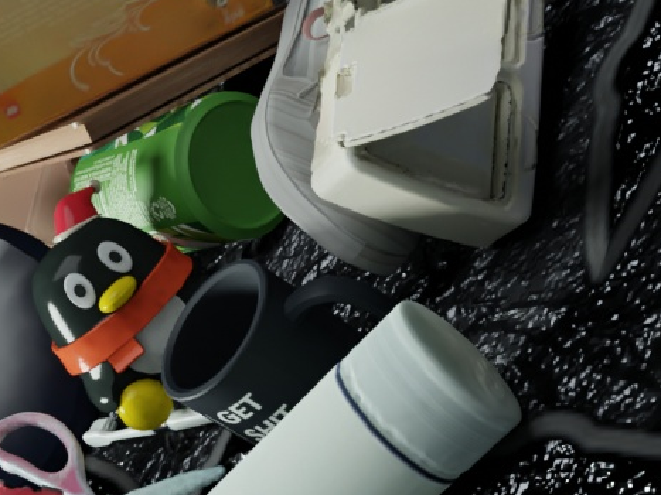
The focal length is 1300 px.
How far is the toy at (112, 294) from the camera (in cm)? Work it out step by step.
Endpoints: (93, 188), (93, 404)
Physical size ~ 11.9 cm
Size in pixels = 404 - 188 = 216 px
Depth = focal length * physical size / size in pixels = 1300 * 11.9 / 216 = 71.6 cm
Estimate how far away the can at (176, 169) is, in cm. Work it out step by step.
Endpoints: (70, 189), (265, 189)
Physical size ~ 11.6 cm
Size in pixels = 265 - 70 = 195 px
Depth = focal length * physical size / size in pixels = 1300 * 11.6 / 195 = 77.3 cm
